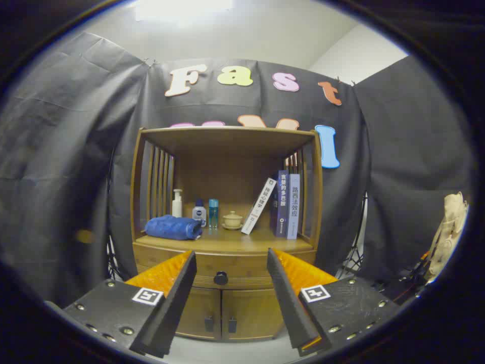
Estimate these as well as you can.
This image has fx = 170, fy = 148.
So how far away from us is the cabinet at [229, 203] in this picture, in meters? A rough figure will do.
About 0.77m.
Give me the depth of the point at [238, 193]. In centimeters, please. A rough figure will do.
About 78cm.
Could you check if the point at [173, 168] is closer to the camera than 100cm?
Yep.
